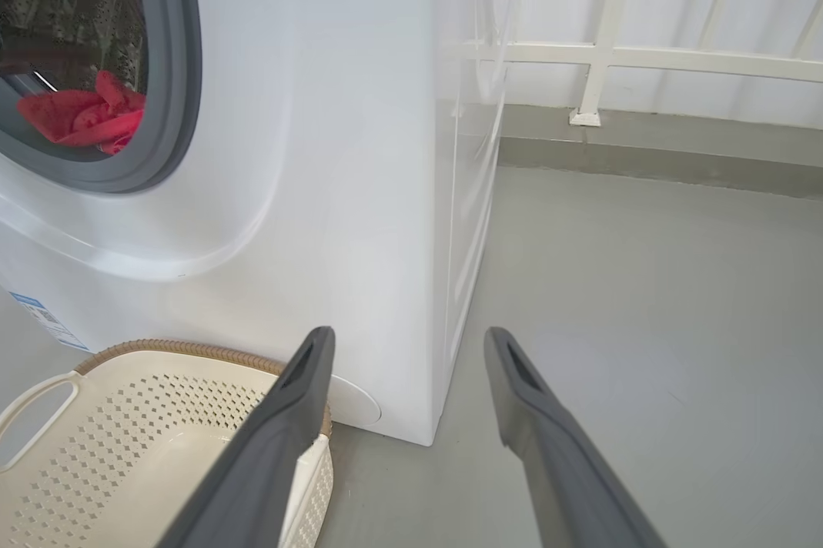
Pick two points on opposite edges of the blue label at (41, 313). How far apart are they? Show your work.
True span ≈ 10.9 cm
Opposite edges: (21, 294), (78, 349)
Span in pixels = √((78 − 21)² + (349 − 294)²) = 79 px
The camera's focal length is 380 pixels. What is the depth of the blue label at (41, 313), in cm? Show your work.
Depth = focal length × true span / span in pixels = 380 × 10.9 / 79 = 52.4 cm
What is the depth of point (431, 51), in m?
0.162
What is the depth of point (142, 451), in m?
0.465
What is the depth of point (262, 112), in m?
0.221
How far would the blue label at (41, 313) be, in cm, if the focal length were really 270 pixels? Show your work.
Depth = focal length × true span / span in pixels = 270 × 10.9 / 79 = 37.3 cm
